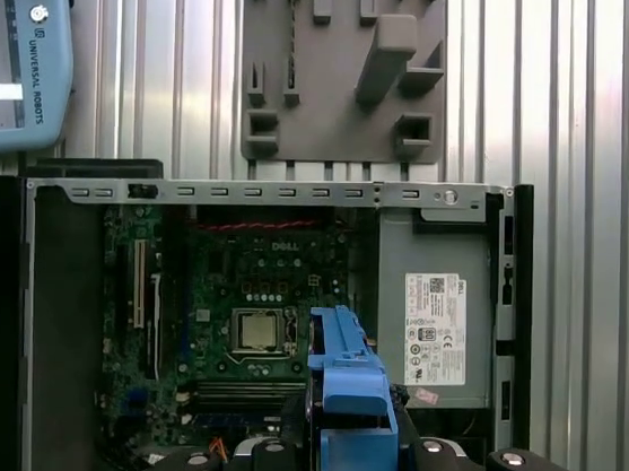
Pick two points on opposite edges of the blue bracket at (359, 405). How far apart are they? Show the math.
True span ≈ 1.9 cm
Edge pixels: (322, 409), (391, 403)
Apparent span = √((391 − 322)² + (409 − 403)²) = 69 px
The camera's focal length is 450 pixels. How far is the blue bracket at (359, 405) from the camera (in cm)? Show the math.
Depth = focal length × true span / apparent span = 450 × 1.9 / 69 = 12.4 cm
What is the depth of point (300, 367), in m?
0.45
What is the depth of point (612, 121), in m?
0.47
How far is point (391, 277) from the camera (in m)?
0.31
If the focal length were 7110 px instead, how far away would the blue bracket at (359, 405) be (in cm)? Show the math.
Depth = focal length × true span / apparent span = 7110 × 1.9 / 69 = 195.8 cm
